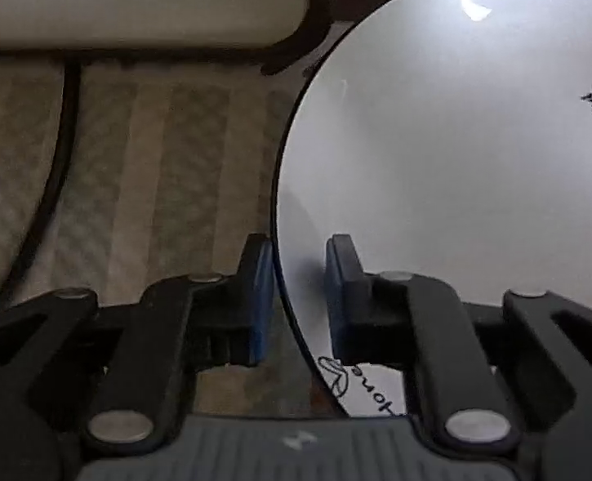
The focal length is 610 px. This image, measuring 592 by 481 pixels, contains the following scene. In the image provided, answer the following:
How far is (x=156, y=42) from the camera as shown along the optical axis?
0.676ft

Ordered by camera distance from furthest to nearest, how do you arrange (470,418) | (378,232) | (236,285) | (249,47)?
(249,47) → (378,232) → (236,285) → (470,418)

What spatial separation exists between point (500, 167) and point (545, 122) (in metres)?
0.025

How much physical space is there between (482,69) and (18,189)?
166 mm

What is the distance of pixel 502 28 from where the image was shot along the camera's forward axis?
7.55 inches

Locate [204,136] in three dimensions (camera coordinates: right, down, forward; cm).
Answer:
(-3.2, -3.6, 21.1)

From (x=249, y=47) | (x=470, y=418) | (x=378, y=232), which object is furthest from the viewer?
(x=249, y=47)

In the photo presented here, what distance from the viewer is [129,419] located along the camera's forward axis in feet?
0.219

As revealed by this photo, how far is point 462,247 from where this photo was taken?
0.590ft

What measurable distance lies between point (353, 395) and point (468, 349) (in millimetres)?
69

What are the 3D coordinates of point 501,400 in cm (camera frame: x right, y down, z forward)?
(2.4, 2.0, 6.9)

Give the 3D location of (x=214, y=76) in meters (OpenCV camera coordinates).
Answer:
(-0.030, -0.060, 0.218)

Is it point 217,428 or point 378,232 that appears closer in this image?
point 217,428

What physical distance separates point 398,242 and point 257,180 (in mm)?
57

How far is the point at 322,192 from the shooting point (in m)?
0.168

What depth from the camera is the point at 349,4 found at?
23.2 cm

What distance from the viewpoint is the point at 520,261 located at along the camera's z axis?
0.181 meters

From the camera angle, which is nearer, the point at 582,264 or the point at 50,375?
the point at 50,375

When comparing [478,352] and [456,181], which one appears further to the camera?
[456,181]

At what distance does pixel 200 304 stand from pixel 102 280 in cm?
10.0

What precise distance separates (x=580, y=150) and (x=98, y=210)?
16.6 cm

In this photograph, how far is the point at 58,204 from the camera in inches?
7.90

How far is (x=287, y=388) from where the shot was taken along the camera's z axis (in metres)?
0.186
